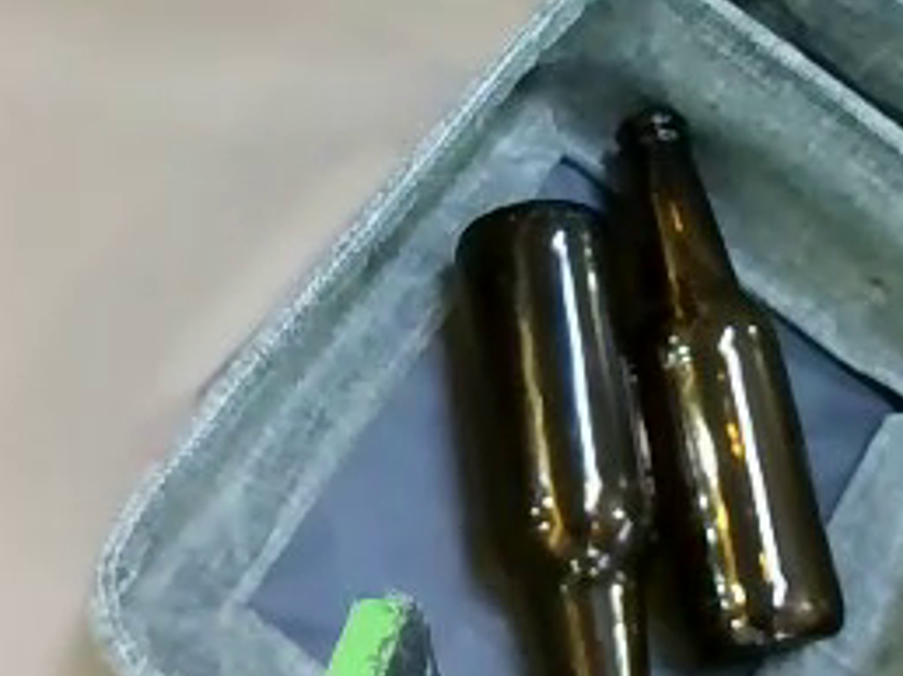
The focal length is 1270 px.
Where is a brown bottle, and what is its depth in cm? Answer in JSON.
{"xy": [740, 509], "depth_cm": 38.9}
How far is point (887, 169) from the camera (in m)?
0.432
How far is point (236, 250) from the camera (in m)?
0.434
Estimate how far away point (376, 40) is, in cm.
48.9
